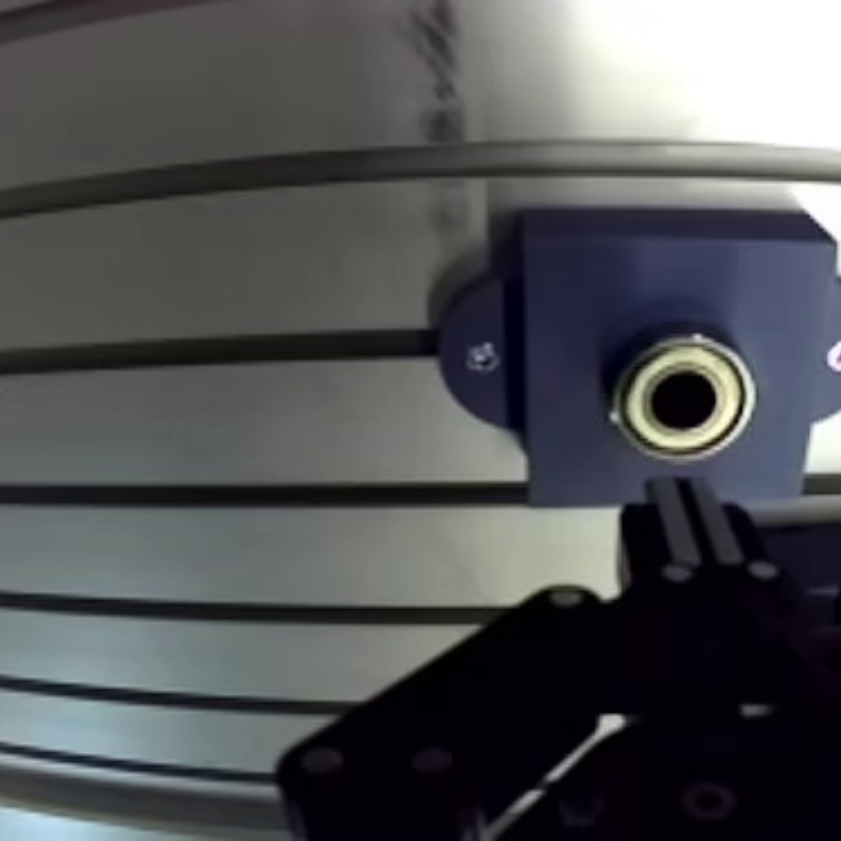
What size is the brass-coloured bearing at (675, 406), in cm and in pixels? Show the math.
Actual size ≈ 3.3 cm
Opposite edges: (636, 446), (733, 350)
Apparent size = √((733 − 636)² + (446 − 350)²) = 136 px
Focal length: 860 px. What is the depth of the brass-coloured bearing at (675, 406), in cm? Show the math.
Depth = focal length × actual size / apparent size = 860 × 3.3 / 136 = 20.9 cm
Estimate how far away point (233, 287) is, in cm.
21.9
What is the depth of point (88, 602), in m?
0.285
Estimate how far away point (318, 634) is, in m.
0.286
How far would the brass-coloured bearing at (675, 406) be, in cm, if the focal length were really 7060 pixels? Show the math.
Depth = focal length × actual size / apparent size = 7060 × 3.3 / 136 = 171.3 cm
